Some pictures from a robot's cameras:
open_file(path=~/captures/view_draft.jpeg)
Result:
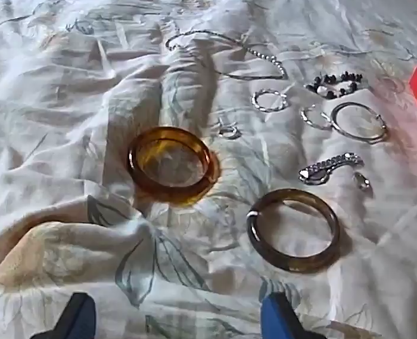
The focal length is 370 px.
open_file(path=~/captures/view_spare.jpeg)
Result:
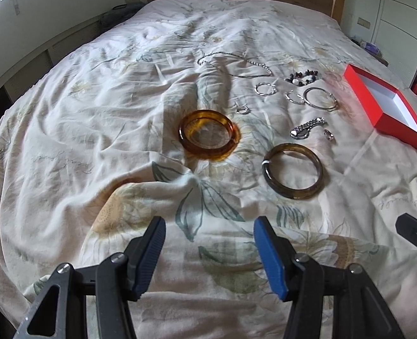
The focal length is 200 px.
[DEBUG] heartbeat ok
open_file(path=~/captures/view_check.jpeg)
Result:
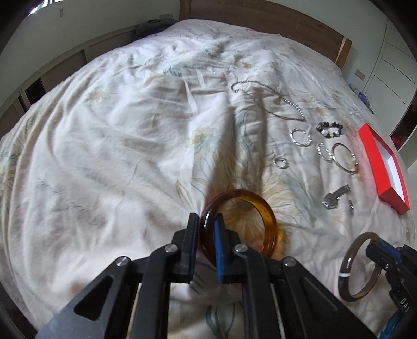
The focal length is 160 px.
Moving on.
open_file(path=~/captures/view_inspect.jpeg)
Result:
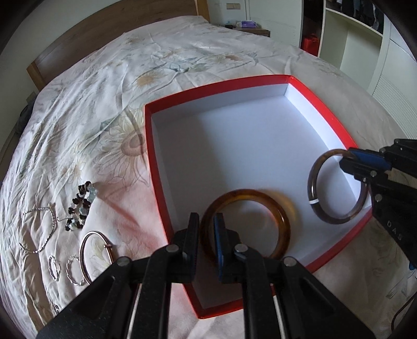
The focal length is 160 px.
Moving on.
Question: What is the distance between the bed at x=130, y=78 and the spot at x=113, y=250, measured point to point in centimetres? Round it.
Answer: My estimate is 39 centimeters.

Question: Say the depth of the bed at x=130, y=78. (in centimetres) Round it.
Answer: Roughly 32 centimeters.

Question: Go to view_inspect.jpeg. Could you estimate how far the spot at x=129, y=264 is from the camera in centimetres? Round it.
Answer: The depth is 6 centimeters.

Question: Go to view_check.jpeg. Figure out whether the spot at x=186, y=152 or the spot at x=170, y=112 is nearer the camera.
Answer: The spot at x=186, y=152 is in front.

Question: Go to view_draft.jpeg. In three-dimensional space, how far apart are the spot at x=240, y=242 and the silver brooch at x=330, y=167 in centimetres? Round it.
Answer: About 13 centimeters.

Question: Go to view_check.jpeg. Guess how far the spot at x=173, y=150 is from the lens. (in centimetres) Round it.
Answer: The depth is 17 centimeters.

